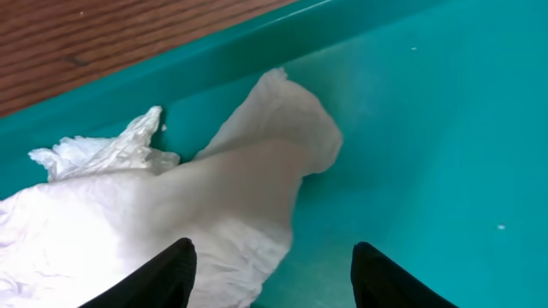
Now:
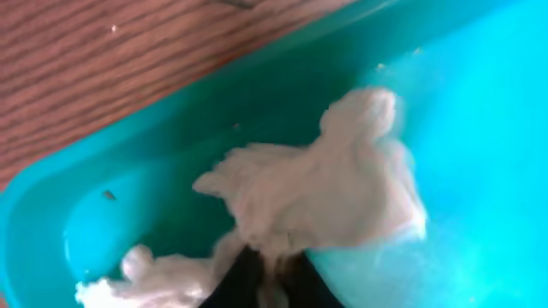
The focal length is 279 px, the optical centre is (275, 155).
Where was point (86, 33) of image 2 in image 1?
out of view
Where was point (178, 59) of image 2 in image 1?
[36, 94]
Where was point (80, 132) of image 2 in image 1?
out of view
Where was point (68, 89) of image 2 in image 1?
out of view
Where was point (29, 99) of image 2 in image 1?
out of view
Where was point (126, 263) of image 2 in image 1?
out of view
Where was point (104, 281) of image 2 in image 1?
out of view
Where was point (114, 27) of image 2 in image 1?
out of view
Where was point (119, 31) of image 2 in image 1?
out of view
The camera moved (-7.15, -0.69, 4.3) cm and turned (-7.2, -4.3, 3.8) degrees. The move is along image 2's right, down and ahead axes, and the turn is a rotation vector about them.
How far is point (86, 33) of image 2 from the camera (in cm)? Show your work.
Same point in image 1: out of view, so can't triangulate
Estimated depth ≈ 8.8 cm
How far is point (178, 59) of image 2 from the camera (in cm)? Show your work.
Same point in image 1: (36, 94)
Lens distortion: small
With the camera's turn undone = (36, 94) rotated by (7.2, 4.3, -3.8) degrees = (59, 76)
Parallax in x = 59 - 178 = -119 px
Pixels from centre = 59 - 275 = -216 px
Depth = (focal length * move right - pixels from centre * move ahead) / parallax = (279 * (-7.15) - (-216) * 4.3) / (-119) = (-1994.85 - (-928.8)) / (-119) = -1066.05 / (-119) = 9.0 cm
